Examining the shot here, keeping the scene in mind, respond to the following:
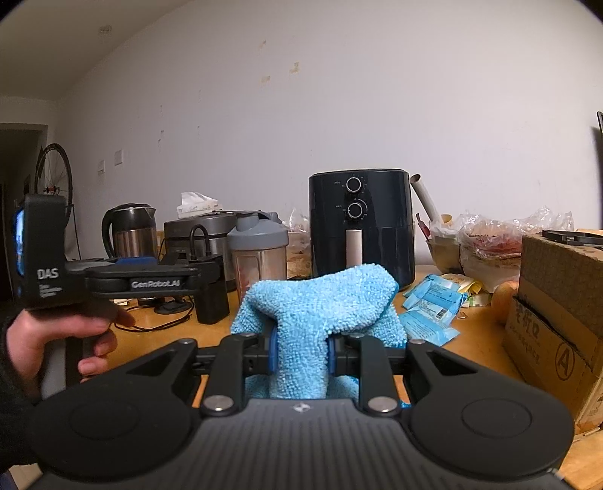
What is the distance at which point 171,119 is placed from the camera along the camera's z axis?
125.9 centimetres

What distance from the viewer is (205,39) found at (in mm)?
1125

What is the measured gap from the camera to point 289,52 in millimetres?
1017

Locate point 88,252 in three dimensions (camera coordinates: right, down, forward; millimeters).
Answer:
(-1615, -11, 1686)

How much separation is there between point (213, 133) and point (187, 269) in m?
1.198

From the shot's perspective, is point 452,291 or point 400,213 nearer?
point 452,291

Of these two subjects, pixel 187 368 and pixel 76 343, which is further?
pixel 76 343

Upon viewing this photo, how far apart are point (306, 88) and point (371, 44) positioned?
0.353 meters

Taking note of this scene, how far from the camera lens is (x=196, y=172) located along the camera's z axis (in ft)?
4.110

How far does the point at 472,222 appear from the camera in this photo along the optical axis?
58.9cm

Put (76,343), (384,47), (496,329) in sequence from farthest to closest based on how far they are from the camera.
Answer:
(384,47) > (496,329) > (76,343)

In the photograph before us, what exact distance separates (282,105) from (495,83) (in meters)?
0.926

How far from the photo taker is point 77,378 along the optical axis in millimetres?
159

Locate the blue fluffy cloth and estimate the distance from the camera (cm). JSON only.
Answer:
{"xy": [320, 305], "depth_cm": 11.1}

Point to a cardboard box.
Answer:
(558, 302)

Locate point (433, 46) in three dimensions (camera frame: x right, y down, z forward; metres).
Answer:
(0.553, -0.860, 0.822)

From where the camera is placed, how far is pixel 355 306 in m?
0.114

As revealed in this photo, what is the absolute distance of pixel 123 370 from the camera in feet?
0.207

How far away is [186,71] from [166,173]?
58.7cm
